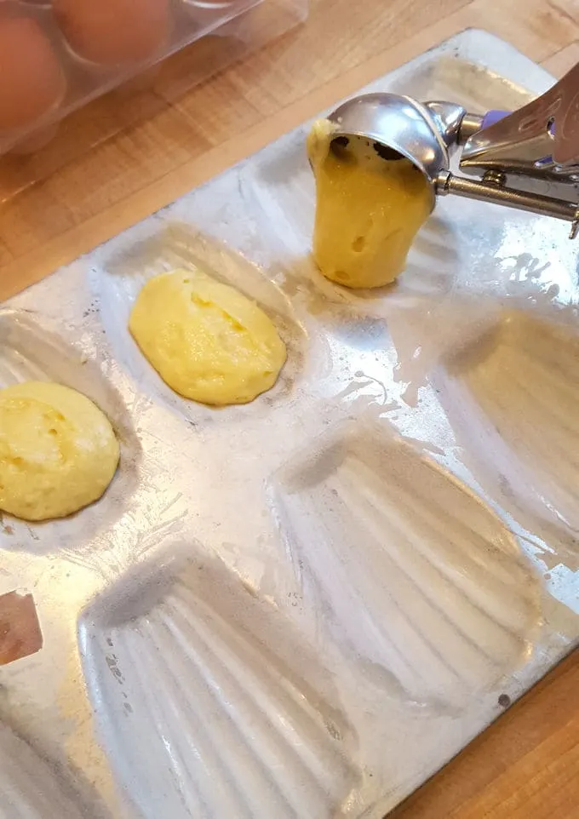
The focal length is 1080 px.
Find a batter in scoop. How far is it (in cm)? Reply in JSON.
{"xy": [364, 208], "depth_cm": 28.2}
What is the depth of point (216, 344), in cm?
28.4
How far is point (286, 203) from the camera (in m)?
0.315
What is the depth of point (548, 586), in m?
0.267
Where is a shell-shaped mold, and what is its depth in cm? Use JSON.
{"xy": [408, 567], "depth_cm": 27.8}
